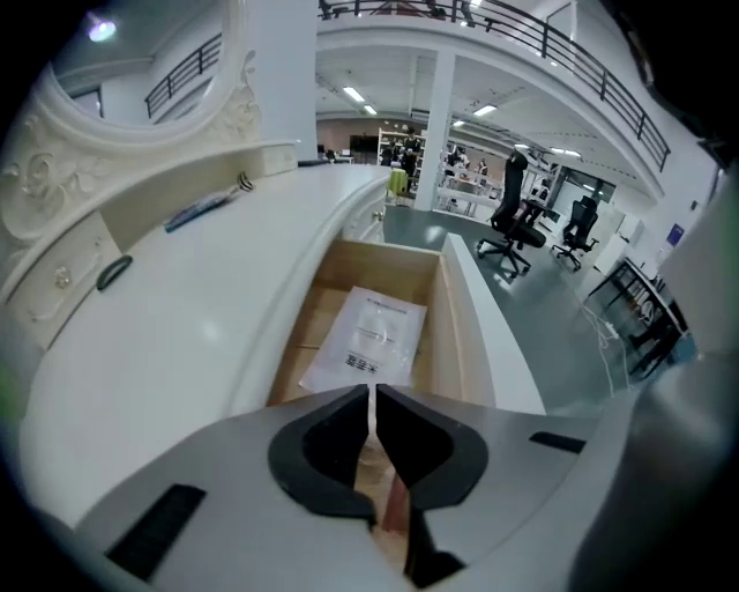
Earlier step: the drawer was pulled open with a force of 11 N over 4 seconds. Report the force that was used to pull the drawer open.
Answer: The drawer was pulled open with a force of 11 N.
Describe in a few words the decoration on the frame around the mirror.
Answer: Carved floral scrollwork
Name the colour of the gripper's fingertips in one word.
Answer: Black
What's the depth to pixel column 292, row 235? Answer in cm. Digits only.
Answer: 12
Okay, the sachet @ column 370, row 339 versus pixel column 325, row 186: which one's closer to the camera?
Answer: sachet @ column 370, row 339
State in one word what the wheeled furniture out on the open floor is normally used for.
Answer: Sitting
